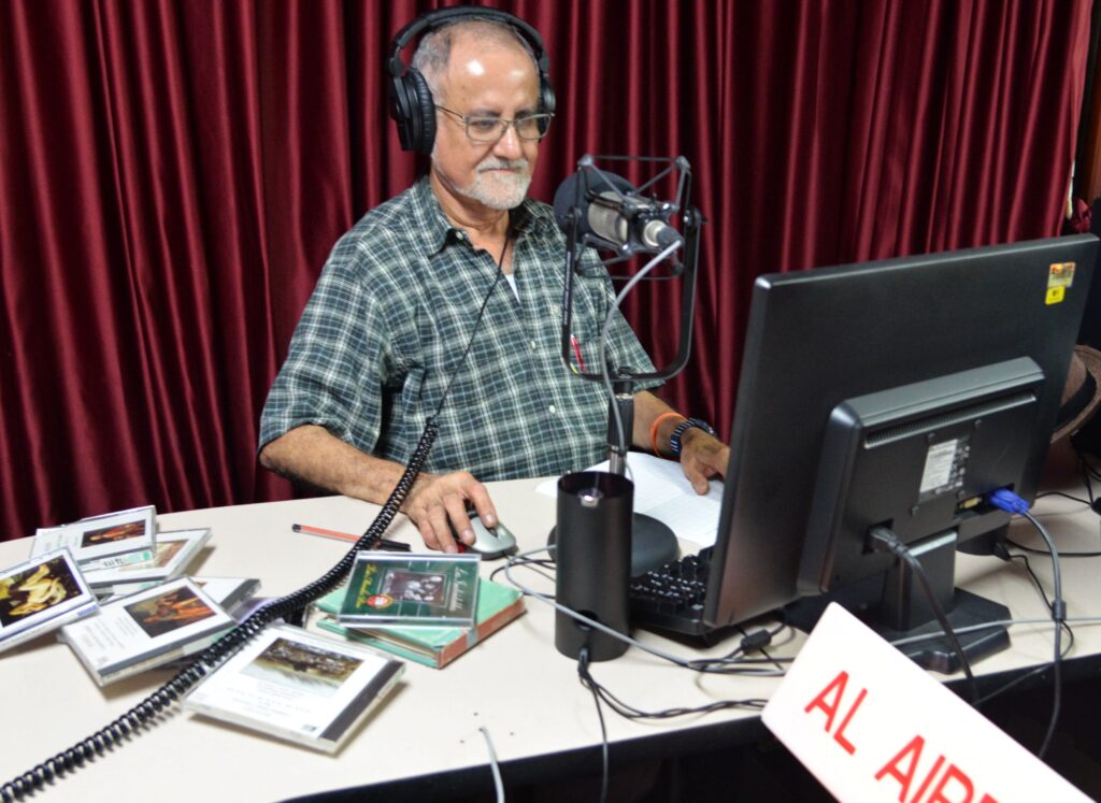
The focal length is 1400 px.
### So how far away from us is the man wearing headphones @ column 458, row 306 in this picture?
Roughly 2.00 m.

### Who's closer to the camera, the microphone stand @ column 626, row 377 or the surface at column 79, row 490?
The microphone stand @ column 626, row 377.

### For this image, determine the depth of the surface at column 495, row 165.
Roughly 2.02 m.

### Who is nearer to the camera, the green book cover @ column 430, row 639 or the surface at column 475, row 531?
The green book cover @ column 430, row 639.

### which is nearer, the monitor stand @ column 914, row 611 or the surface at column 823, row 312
The surface at column 823, row 312.

